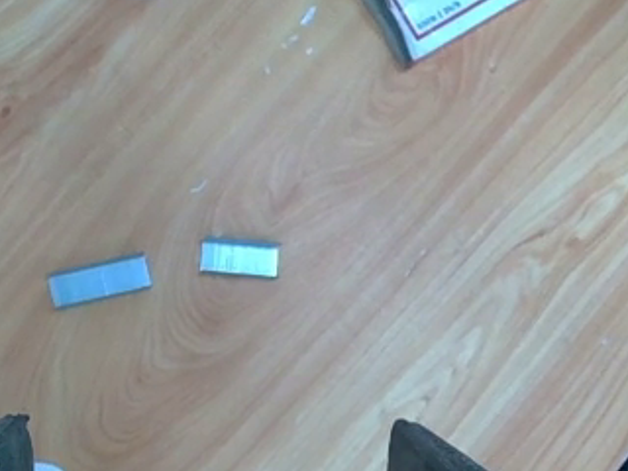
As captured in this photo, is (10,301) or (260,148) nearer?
(10,301)

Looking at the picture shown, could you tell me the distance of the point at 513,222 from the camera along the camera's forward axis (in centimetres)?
34.8

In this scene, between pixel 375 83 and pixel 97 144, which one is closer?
pixel 97 144

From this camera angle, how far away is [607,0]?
0.373 meters

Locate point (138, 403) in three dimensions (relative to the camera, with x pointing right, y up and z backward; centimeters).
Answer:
(-6.4, -6.1, -29.8)

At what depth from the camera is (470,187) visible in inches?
13.60

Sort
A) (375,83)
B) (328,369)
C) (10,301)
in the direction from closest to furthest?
(10,301) → (328,369) → (375,83)

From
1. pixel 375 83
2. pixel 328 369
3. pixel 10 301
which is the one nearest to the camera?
pixel 10 301

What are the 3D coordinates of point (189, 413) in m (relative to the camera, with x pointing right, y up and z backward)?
(-0.046, -0.065, -0.303)

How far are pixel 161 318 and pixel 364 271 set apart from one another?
0.079m

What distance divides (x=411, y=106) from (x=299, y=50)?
49 mm

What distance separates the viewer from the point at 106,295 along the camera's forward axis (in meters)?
0.298

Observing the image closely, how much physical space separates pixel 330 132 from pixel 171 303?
3.52 inches

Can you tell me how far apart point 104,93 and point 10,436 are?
0.205 meters

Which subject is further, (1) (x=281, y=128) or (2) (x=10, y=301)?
(1) (x=281, y=128)

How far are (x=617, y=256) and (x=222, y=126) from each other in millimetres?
167

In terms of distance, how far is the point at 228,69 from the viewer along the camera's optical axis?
1.069 ft

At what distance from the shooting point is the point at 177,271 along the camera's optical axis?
0.309 meters

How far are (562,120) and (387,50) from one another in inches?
3.03

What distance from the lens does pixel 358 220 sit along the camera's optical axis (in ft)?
1.086

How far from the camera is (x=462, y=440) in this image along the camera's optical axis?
33.0 cm

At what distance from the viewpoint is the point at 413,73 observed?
346mm

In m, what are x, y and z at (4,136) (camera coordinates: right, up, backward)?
(-0.111, 0.036, -0.300)
